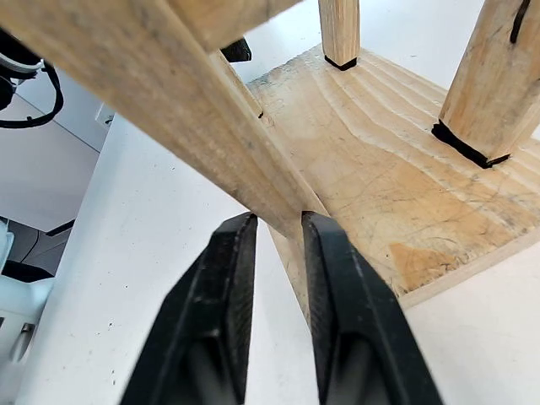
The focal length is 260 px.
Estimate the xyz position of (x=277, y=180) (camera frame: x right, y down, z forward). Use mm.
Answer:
(1, -10, 83)

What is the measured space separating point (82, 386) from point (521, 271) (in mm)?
246

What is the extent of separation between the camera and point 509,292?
10.7cm

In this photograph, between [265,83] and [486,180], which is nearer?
[486,180]

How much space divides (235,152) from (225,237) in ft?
0.083

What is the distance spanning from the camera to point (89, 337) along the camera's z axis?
0.179 m

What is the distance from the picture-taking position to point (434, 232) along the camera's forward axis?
124mm

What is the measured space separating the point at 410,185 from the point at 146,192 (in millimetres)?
235

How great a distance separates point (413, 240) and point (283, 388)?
3.67 inches

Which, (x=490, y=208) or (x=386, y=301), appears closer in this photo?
(x=386, y=301)

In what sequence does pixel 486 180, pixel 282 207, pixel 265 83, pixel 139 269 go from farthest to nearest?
pixel 265 83 → pixel 139 269 → pixel 486 180 → pixel 282 207

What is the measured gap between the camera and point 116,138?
37.1cm

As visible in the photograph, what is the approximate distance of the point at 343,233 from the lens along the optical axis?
0.256 ft

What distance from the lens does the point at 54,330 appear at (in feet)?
0.639

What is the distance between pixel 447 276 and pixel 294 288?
7.1cm

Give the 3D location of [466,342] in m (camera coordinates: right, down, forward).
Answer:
(0.078, 0.054, 0.105)

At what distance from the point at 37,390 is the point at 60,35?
23.2 centimetres

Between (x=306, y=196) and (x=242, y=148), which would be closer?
(x=242, y=148)

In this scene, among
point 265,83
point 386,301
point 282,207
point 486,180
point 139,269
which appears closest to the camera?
point 386,301

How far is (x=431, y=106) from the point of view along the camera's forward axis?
0.179 m

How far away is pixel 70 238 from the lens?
0.262 m

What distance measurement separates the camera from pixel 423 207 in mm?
133

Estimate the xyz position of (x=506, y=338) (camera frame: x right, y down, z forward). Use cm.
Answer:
(9.2, 5.1, 10.1)
